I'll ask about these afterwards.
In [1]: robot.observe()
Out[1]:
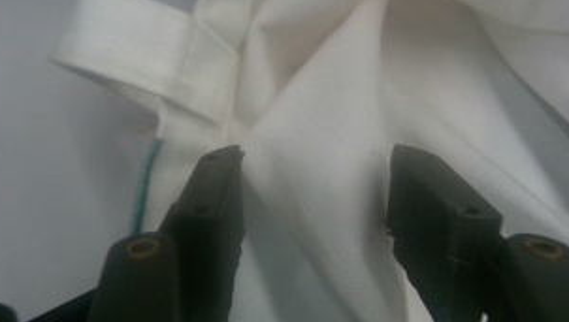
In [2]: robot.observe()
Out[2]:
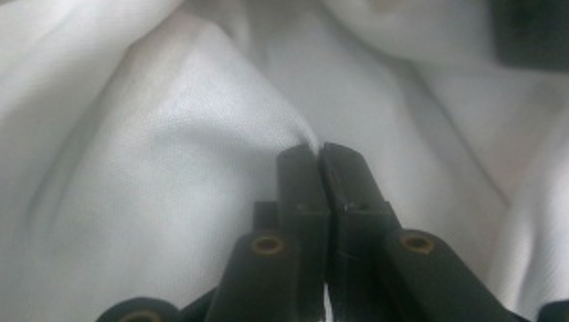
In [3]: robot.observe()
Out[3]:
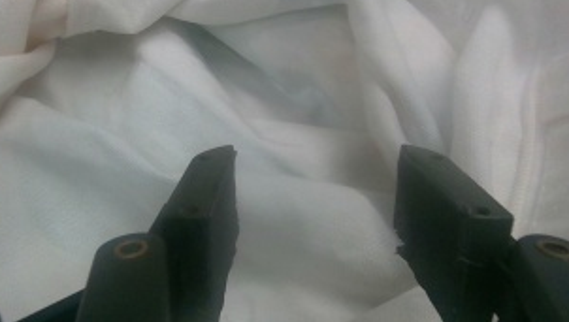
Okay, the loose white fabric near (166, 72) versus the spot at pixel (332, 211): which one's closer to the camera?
the spot at pixel (332, 211)
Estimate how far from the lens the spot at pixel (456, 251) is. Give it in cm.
about 7.4 centimeters
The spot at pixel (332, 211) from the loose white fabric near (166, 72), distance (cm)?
about 10.2 centimeters
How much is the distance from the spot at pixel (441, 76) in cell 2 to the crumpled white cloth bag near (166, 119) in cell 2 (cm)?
about 10.2 centimeters
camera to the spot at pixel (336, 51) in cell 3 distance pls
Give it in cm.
about 18.4 centimeters
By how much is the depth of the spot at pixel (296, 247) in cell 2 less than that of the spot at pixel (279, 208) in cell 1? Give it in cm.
7.2 centimeters
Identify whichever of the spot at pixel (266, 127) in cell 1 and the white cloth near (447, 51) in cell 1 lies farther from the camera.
the white cloth near (447, 51) in cell 1
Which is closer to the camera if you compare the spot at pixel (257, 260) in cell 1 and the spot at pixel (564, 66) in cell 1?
the spot at pixel (257, 260) in cell 1
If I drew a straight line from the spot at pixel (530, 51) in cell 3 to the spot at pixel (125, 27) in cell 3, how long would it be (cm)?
about 17.6 centimeters
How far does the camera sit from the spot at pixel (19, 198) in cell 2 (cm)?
about 10.5 centimeters
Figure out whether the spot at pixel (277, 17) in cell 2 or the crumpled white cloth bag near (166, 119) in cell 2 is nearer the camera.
the crumpled white cloth bag near (166, 119) in cell 2
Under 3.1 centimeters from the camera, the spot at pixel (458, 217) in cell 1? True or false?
false
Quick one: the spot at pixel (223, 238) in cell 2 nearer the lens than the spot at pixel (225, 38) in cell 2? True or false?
true
